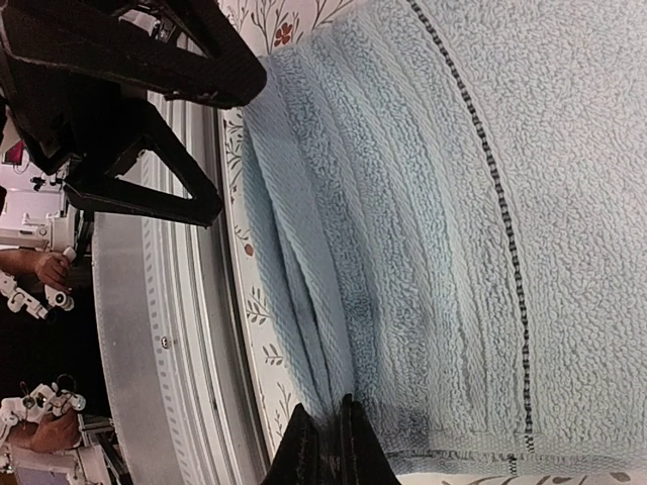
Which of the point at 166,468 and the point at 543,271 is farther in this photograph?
the point at 166,468

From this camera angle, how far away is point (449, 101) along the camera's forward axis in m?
0.09

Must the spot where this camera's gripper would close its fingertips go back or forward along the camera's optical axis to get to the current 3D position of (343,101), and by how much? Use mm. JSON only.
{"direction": "forward", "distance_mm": 19}

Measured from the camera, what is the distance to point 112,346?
455 millimetres

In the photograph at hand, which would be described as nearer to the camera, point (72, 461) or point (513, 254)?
point (513, 254)

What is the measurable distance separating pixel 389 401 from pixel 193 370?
0.18 m

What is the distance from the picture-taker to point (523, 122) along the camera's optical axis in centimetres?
8.0

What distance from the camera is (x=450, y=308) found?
0.10 m

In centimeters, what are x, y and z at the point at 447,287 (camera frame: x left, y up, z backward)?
(-3.6, -1.4, -9.7)

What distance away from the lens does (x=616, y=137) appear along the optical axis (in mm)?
64

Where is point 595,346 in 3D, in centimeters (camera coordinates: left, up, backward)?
(-7.1, -2.8, -6.8)

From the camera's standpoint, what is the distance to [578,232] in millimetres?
73

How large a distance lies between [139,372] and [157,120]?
1.034ft

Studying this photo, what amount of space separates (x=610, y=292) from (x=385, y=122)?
0.08 meters

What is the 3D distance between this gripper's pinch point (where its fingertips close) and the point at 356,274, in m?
0.05

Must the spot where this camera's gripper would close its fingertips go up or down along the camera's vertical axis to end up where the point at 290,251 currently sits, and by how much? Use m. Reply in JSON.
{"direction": "up", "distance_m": 0.049}

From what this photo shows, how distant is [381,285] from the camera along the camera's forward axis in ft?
0.36

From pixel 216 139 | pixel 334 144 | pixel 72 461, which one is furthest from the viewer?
pixel 72 461

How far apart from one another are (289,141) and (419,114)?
0.141 ft

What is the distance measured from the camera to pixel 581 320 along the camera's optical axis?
0.233 feet

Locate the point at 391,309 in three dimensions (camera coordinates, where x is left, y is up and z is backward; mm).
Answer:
(-21, -22, -107)

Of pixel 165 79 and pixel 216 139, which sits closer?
pixel 165 79

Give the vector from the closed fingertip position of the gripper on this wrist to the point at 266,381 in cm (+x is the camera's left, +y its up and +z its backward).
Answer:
(3.2, -2.2, -7.7)

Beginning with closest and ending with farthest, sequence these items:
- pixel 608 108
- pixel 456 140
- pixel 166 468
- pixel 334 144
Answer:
pixel 608 108 → pixel 456 140 → pixel 334 144 → pixel 166 468

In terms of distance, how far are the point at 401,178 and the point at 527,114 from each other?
0.04 metres

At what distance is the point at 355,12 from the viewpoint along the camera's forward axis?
0.10 m

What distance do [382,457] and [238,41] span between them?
11.9cm
